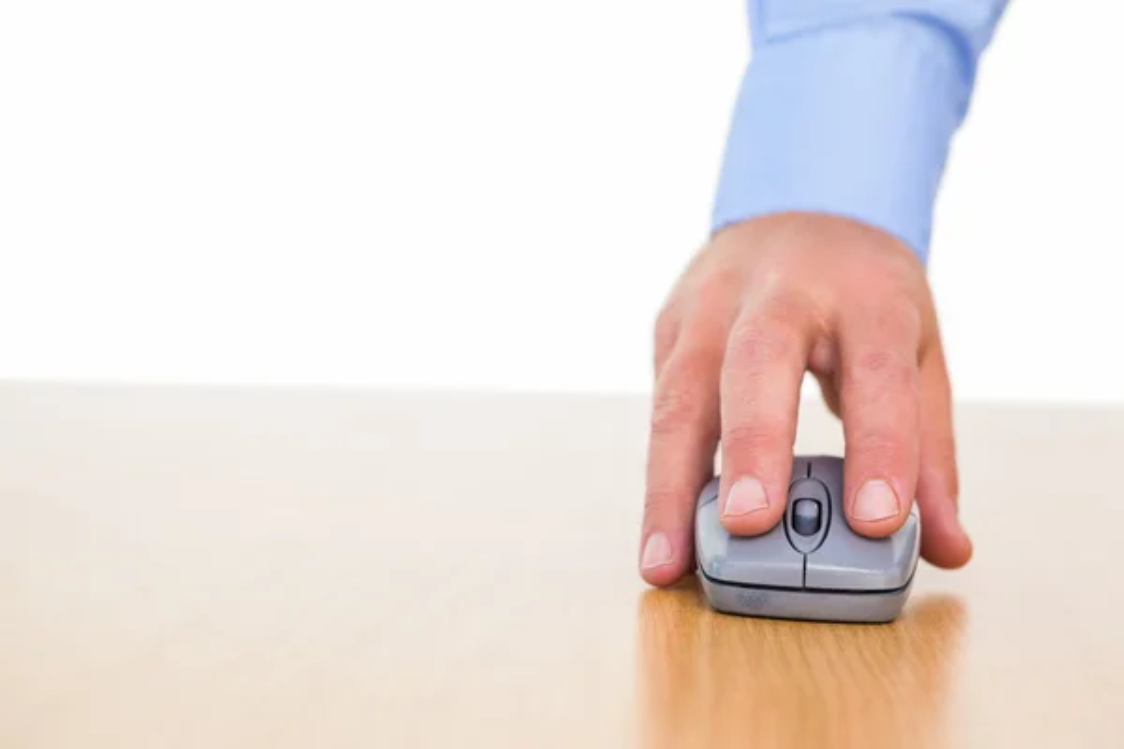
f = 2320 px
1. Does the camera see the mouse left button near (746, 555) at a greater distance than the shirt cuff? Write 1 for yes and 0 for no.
0
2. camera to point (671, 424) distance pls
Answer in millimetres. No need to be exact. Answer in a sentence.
Seen from the camera, point (671, 424) lies at a depth of 692 mm.
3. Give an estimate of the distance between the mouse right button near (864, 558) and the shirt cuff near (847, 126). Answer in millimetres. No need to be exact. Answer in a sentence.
The estimated distance from the shirt cuff near (847, 126) to the mouse right button near (864, 558) is 239 mm.
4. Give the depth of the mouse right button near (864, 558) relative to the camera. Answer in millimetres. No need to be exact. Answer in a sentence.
The mouse right button near (864, 558) is at a depth of 627 mm.
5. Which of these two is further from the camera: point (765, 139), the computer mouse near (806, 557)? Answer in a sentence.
Of point (765, 139) and the computer mouse near (806, 557), the one farther from the camera is point (765, 139).
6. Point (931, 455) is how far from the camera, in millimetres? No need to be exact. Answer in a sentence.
The z-distance from the camera to point (931, 455) is 699 mm.
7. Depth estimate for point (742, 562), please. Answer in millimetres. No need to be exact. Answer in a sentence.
The camera sees point (742, 562) at a depth of 630 mm.
